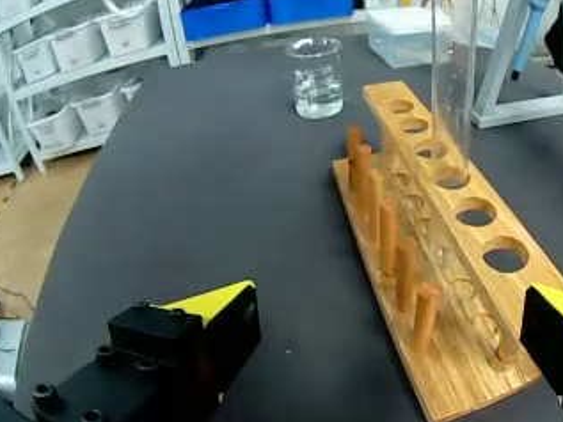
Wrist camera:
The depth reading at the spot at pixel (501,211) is 16.0 cm.
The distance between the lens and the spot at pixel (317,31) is 192.9 cm.
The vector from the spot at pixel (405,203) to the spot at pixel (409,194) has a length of 0.9 cm.
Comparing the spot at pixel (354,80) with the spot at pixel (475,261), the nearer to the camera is the spot at pixel (475,261).
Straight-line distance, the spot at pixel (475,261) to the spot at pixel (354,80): 41.4 cm.
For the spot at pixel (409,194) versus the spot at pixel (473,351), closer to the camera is the spot at pixel (473,351).
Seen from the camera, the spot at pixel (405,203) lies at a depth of 28.5 cm.
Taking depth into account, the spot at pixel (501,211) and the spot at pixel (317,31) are 203.5 cm apart.
